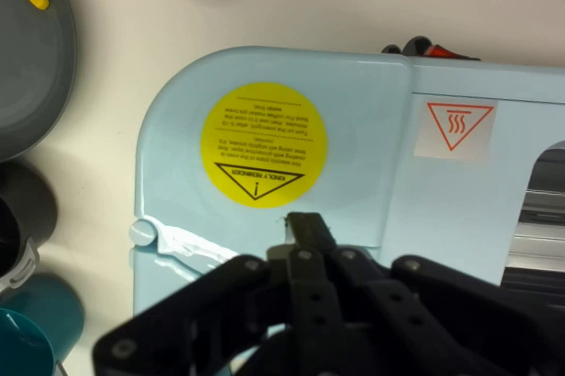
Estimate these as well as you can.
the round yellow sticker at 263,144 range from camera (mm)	198
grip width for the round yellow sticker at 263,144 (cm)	6.5
